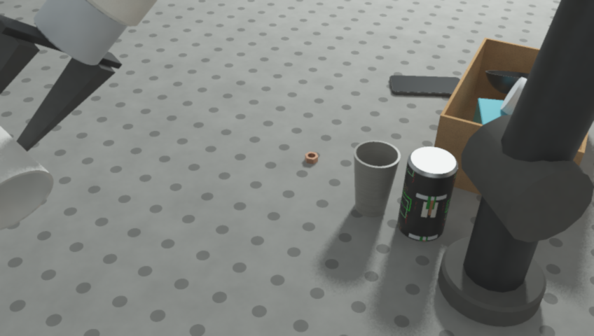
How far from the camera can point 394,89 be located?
1159mm

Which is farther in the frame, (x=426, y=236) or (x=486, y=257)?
(x=426, y=236)

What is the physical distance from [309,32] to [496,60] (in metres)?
0.449

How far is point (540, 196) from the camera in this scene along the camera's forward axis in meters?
0.606

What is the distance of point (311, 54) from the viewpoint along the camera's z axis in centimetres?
128.8

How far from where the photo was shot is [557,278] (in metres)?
0.789

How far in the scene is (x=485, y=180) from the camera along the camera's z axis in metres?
0.648

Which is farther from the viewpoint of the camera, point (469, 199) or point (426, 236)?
point (469, 199)

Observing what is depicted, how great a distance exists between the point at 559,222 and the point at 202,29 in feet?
3.162

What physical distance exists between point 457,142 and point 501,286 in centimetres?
25.0

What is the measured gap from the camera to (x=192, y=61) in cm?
125.1

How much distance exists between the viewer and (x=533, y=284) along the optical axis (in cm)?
73.4

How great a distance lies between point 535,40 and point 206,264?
97.2 centimetres

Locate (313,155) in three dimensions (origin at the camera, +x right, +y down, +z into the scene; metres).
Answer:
(0.027, -0.021, 0.985)

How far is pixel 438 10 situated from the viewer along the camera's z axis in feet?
4.898

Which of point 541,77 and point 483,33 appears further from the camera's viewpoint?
point 483,33

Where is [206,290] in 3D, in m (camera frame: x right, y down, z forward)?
(-0.115, 0.156, 0.760)
